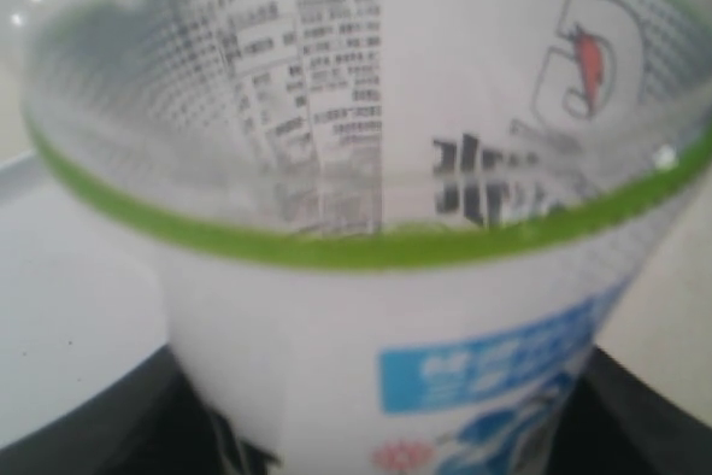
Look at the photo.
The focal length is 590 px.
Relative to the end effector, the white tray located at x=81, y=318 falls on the left.
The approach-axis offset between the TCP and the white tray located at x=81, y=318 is 7.0 centimetres.
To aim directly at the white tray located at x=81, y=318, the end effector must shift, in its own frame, down.
